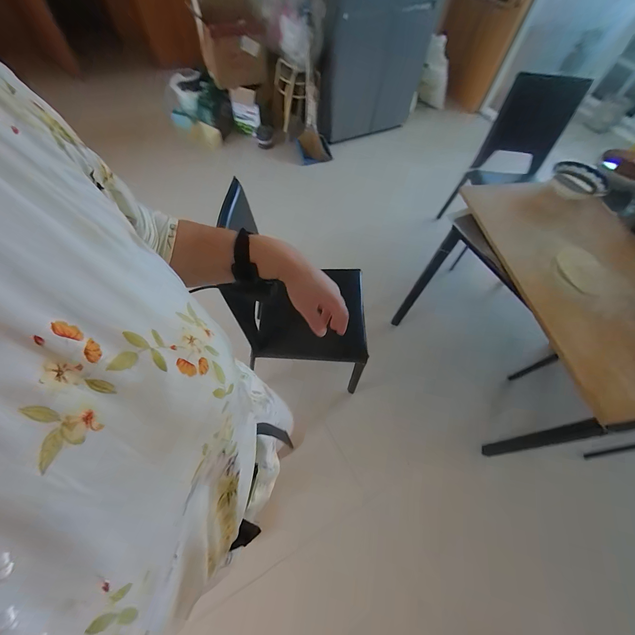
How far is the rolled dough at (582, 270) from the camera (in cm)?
91.9
